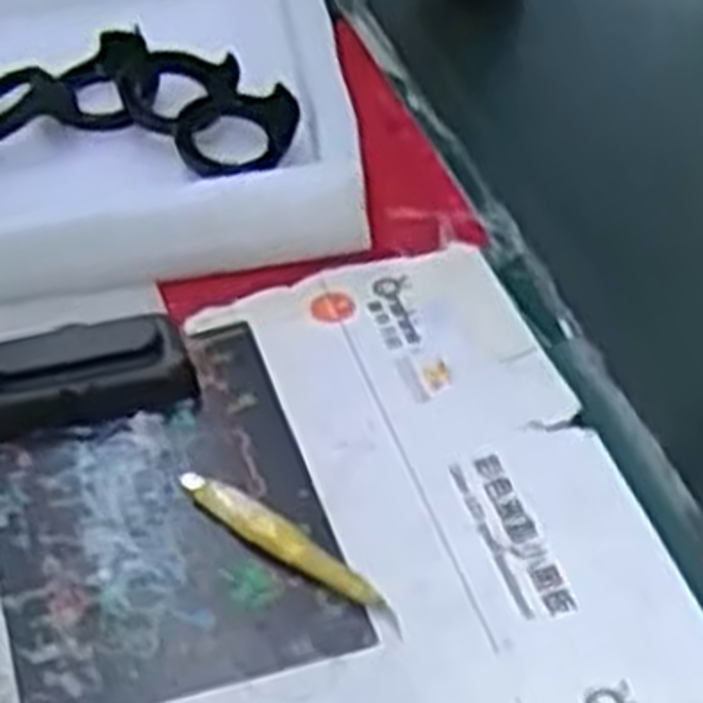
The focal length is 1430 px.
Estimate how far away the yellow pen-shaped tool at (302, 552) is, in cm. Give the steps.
Edge pixels: (178, 479), (395, 615)
Actual size parallel to the image plane ≈ 11.1 cm
Apparent size = sqrt((395 - 178)^2 + (615 - 479)^2) = 256 px
Distance = focal length * actual size / apparent size = 1430 * 11.1 / 256 = 62.0 cm
